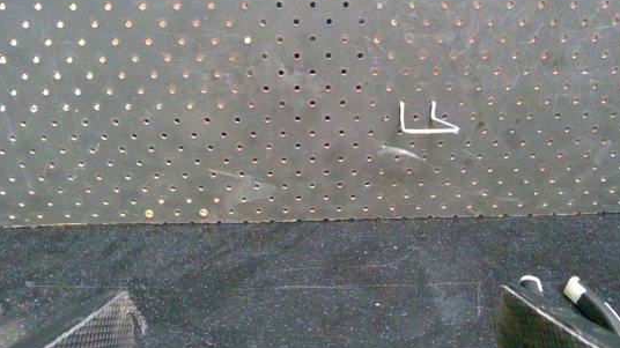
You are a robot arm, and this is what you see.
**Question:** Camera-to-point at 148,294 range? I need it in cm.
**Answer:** 29.2 centimeters

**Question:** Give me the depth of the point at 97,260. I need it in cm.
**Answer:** 32.3 centimeters

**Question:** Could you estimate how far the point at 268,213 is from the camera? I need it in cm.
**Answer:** 36.8 centimeters

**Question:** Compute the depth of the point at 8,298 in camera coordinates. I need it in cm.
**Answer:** 28.6 centimeters

